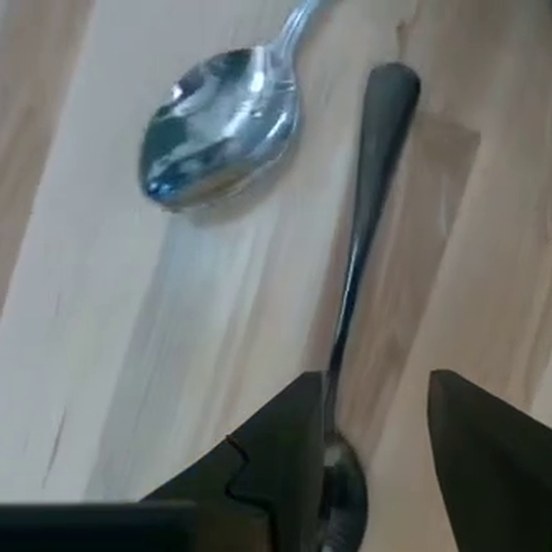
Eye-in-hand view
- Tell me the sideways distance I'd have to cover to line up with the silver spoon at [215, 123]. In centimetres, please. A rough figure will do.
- 4 cm left
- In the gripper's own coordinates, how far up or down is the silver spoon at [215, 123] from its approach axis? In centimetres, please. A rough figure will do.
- 5 cm up
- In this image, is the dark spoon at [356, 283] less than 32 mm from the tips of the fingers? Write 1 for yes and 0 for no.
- 0
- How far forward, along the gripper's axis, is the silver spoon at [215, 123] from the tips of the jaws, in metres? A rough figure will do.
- 0.07 m
